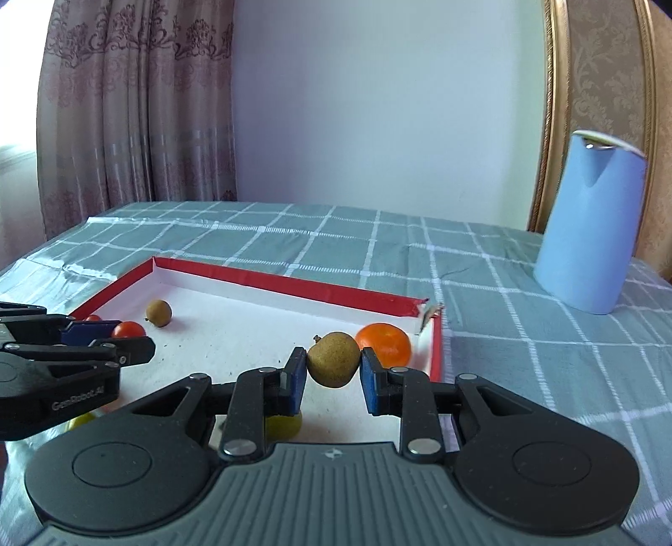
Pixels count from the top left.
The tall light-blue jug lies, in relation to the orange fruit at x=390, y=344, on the right side of it in the image.
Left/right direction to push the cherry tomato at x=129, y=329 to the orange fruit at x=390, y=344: right.
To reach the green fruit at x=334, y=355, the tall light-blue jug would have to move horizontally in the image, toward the left.
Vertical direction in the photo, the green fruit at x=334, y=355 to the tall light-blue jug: up.
